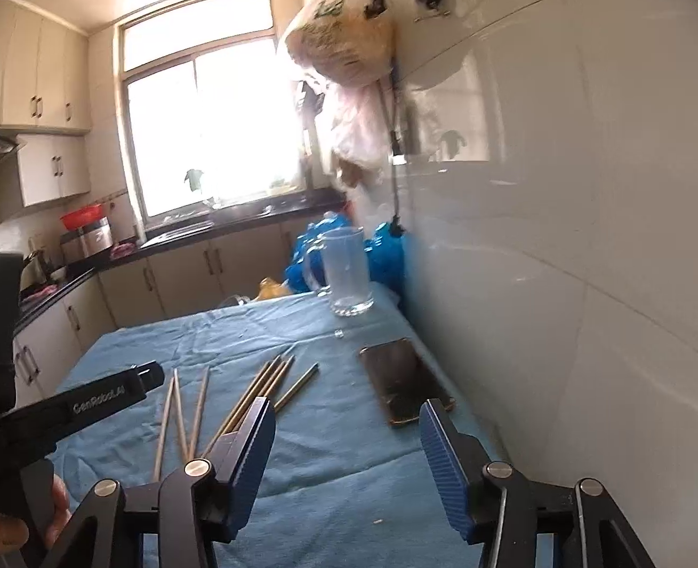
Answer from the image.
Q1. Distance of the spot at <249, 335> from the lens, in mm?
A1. The depth is 579 mm.

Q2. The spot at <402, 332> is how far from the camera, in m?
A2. Estimated at 0.521 m.

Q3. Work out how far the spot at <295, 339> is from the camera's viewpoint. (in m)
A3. 0.541 m or so.

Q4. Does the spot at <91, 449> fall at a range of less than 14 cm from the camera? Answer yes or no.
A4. no

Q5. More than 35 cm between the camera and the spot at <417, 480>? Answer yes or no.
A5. no

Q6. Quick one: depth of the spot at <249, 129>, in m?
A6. About 1.937 m.

